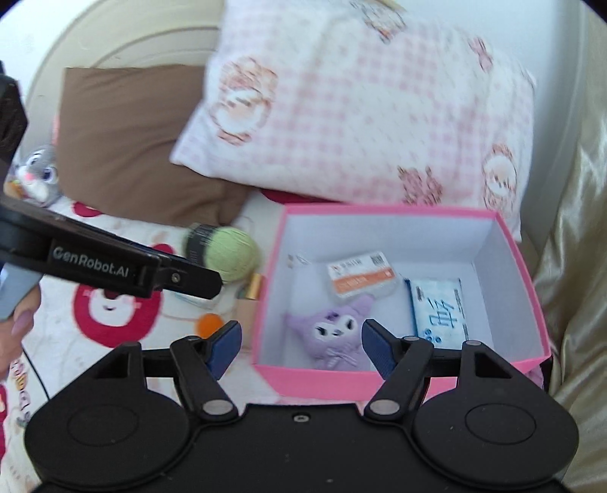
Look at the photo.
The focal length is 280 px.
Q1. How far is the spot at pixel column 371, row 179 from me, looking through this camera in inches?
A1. 17.3 inches

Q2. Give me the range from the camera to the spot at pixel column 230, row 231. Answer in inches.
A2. 15.3 inches

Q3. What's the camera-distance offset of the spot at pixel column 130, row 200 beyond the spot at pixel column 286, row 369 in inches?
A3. 11.1 inches

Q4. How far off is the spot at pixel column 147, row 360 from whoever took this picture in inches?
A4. 3.0 inches

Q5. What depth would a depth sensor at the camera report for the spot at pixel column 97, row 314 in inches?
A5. 15.4 inches

